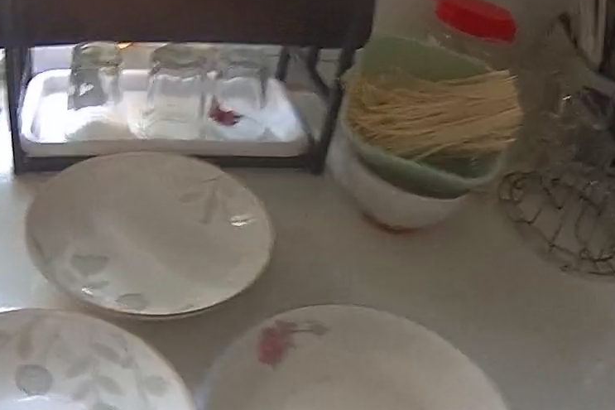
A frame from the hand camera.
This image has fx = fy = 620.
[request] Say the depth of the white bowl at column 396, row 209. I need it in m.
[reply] About 0.504 metres from the camera.
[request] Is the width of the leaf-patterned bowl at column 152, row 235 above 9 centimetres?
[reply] Yes
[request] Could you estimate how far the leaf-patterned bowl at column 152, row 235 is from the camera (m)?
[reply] 0.495 metres.
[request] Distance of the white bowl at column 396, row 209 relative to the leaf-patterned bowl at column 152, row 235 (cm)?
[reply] About 20.1 centimetres, straight-line.
